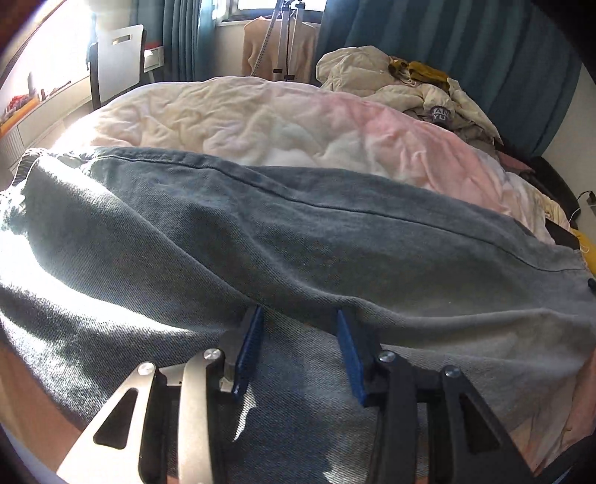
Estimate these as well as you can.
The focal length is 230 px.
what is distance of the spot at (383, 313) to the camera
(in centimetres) 11.7 cm
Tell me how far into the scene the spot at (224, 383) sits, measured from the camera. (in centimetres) 6.8 cm
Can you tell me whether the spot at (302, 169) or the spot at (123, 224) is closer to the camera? The spot at (123, 224)
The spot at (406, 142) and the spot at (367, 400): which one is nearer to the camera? The spot at (367, 400)
